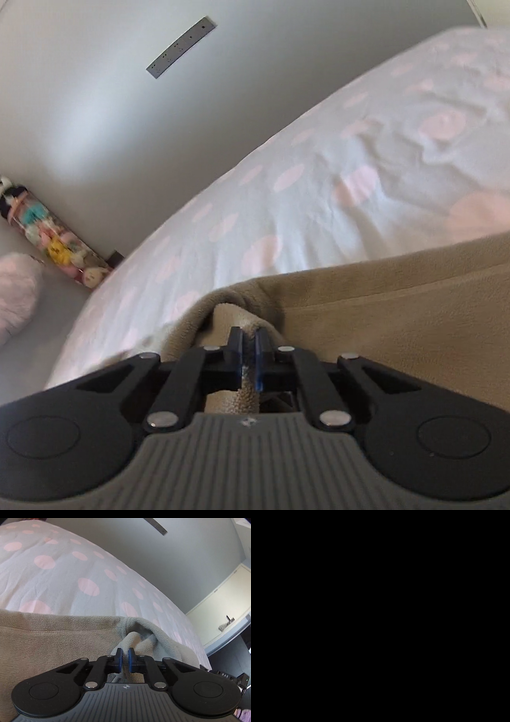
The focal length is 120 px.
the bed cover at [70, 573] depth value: 24.9 cm.
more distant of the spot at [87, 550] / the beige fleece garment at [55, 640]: The spot at [87, 550].
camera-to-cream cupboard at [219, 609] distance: 156.8 cm.
